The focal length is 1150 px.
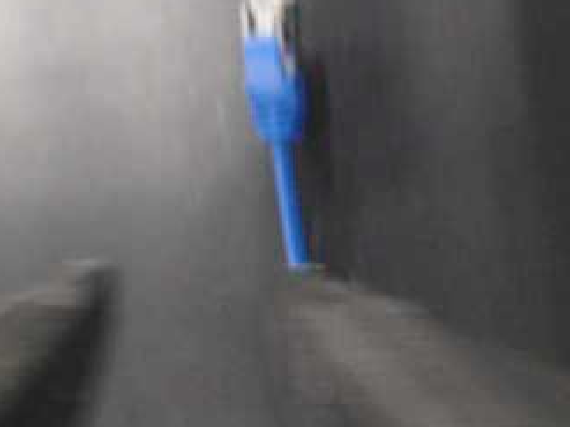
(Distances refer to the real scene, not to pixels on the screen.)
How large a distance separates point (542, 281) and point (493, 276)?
0.035ft

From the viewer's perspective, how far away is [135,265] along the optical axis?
10.57 inches

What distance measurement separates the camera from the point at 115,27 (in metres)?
0.283

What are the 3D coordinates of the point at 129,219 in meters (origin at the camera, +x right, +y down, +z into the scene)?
(-0.037, 0.001, 0.271)

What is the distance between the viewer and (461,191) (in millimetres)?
266

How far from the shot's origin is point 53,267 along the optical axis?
0.886 feet

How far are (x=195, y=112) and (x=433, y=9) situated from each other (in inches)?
2.41

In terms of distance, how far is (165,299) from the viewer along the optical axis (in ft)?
0.873

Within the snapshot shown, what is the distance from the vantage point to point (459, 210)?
0.868 ft

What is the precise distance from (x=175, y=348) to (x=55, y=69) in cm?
7.6

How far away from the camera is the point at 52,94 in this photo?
28.1 centimetres

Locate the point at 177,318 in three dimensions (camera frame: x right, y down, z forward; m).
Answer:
(-0.025, 0.024, 0.265)

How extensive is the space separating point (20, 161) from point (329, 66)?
0.078 m

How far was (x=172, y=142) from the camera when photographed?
0.902 feet

